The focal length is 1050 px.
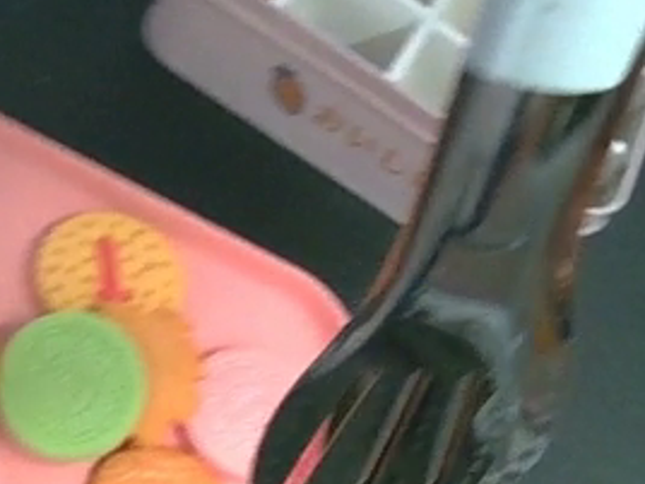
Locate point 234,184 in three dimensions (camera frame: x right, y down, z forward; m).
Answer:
(-0.032, -0.021, 0.381)

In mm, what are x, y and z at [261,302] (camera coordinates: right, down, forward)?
(-21, 21, 355)

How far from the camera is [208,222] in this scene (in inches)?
13.83

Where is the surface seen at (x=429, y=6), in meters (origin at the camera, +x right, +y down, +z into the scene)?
(0.038, -0.086, 0.391)

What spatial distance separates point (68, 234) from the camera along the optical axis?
336 millimetres

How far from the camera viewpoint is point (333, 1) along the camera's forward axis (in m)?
0.387

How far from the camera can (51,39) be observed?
0.382 meters

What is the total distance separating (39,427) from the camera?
0.298 m

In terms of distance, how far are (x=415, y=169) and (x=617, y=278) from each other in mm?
108

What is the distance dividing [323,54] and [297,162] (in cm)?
5.2

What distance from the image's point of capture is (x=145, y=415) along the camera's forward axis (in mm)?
308

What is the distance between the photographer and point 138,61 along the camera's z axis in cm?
39.1

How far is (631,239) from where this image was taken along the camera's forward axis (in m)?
0.441

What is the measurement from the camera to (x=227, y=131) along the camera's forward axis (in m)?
0.391
